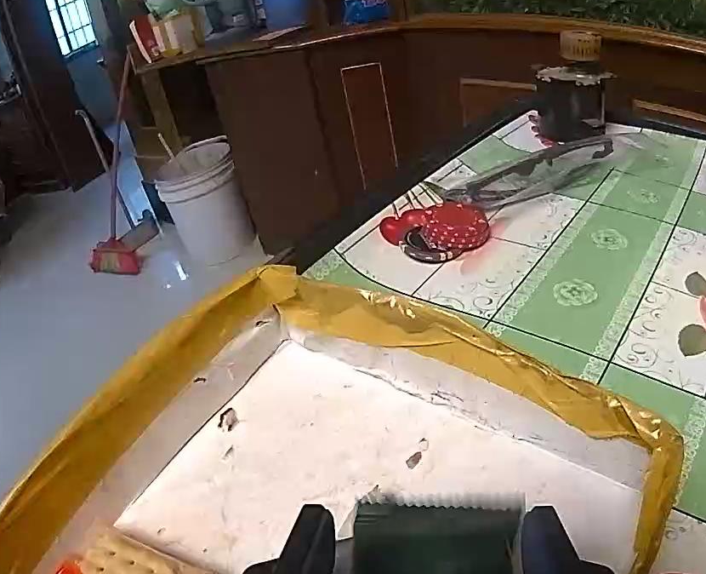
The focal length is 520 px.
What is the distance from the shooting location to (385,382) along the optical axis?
0.702 feet

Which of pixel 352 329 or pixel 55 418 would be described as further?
pixel 55 418

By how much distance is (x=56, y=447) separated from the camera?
168 mm

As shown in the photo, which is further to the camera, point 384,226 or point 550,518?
point 384,226

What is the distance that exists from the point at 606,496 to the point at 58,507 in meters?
0.206

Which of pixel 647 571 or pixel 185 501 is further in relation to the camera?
pixel 185 501

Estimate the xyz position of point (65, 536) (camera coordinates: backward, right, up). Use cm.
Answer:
(-17.0, -12.0, -9.2)

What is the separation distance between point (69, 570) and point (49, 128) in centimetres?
361.7

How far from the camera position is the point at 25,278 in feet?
7.606

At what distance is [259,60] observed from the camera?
1295 millimetres

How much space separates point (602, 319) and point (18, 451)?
1.687 meters

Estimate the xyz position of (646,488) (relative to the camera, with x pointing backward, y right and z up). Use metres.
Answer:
(-0.129, 0.087, -0.057)

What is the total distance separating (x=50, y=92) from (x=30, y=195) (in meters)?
1.011

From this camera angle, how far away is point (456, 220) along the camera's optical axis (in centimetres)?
29.9

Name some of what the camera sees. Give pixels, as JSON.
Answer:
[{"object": "tray", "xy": [478, 329]}]

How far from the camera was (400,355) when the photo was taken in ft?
0.664

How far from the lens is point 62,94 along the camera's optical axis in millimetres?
2973

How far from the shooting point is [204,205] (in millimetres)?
1717
